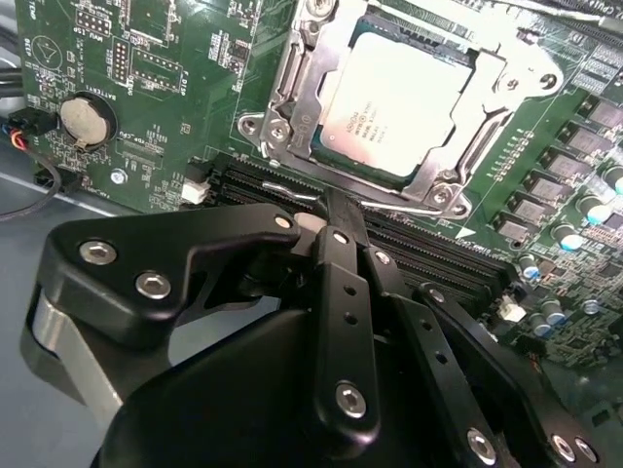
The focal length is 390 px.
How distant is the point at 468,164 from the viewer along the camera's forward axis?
14.9 centimetres

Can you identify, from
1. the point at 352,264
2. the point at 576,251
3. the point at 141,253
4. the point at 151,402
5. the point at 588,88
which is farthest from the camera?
the point at 576,251

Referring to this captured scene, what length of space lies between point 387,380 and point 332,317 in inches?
0.74

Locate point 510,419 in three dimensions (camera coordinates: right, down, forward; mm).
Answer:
(48, 45, 91)

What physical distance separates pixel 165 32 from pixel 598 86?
156 millimetres

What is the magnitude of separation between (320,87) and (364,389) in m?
0.107

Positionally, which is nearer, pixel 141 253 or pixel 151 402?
pixel 151 402

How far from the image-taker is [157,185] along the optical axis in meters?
0.182

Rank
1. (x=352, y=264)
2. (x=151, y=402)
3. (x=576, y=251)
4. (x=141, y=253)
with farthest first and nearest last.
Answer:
(x=576, y=251), (x=352, y=264), (x=141, y=253), (x=151, y=402)

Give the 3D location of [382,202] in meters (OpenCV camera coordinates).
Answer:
(0.031, -0.013, 0.169)

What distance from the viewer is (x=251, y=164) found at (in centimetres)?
16.8

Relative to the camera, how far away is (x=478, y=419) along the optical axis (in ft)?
0.240

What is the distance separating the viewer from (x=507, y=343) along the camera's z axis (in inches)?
8.12

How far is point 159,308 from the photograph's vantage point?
6.8 centimetres

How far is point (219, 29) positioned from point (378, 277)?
105mm

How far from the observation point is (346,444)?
60mm

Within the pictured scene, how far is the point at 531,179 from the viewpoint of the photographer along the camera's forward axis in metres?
0.151

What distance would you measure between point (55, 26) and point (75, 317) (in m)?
0.134

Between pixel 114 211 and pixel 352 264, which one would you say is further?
pixel 114 211

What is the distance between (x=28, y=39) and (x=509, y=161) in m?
0.197

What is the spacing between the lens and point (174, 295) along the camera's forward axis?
0.072 meters

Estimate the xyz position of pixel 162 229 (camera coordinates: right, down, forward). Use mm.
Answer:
(-33, 0, 87)
